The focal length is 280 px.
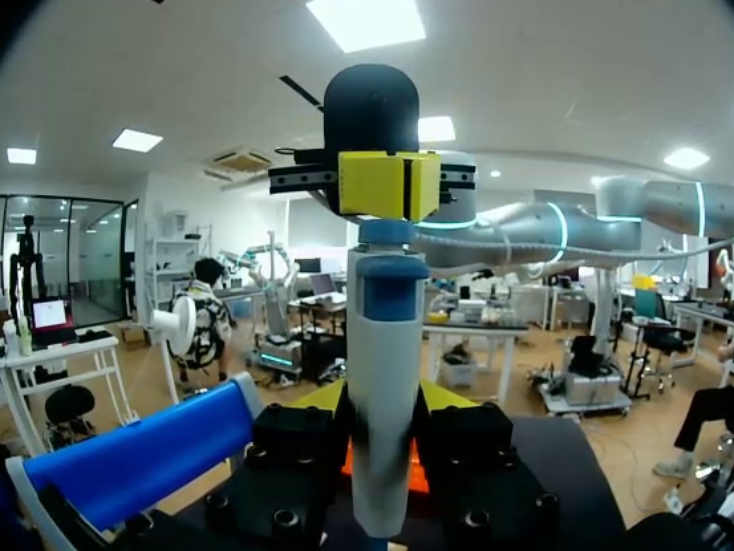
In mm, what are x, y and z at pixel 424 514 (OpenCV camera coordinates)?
(85, 381, 321)

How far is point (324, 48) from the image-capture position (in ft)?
4.888

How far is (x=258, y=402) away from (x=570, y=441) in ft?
2.108

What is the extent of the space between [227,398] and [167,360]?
145.8cm

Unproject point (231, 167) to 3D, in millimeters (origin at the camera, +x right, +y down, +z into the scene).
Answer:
(-2153, -1691, 3861)

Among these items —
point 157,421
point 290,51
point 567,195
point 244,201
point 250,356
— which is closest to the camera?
point 157,421

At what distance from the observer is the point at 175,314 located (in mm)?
1333

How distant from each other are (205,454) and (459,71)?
2485mm

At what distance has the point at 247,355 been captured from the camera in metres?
2.861

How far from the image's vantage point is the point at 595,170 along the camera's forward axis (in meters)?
2.853

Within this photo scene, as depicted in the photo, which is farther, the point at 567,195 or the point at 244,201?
the point at 244,201

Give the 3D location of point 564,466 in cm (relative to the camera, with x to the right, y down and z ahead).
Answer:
(38.7, 38.3, 35.7)

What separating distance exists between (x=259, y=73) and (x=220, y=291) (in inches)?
95.40

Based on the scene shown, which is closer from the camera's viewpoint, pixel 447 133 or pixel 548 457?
pixel 548 457

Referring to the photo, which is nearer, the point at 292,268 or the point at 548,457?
the point at 548,457

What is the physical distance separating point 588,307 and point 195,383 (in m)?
5.651

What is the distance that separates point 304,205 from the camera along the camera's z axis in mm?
6038

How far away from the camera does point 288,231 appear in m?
6.149

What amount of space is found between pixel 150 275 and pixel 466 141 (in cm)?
491.4

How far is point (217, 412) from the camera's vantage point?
0.742 ft

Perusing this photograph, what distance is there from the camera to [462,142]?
3.146 metres

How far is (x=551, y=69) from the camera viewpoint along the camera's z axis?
1.361m

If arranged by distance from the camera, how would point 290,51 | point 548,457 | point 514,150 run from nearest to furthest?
point 548,457 < point 290,51 < point 514,150
